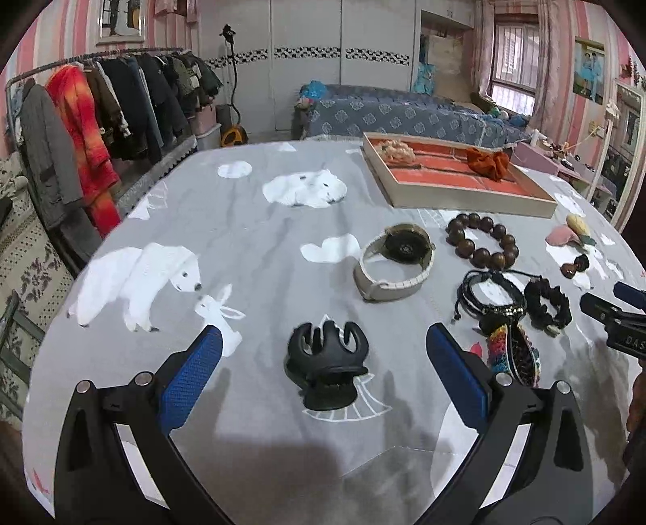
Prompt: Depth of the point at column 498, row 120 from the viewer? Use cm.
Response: Estimated at 176.7 cm.

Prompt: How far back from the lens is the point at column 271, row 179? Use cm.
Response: Somewhere near 34.6 cm.

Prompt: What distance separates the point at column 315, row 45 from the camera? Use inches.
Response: It's 93.9 in away.

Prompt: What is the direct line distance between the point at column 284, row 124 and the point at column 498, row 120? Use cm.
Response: Somewhere around 273.3 cm.

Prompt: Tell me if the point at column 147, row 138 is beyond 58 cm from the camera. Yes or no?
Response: Yes

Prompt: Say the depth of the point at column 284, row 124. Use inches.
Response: Roughly 123.0 in.

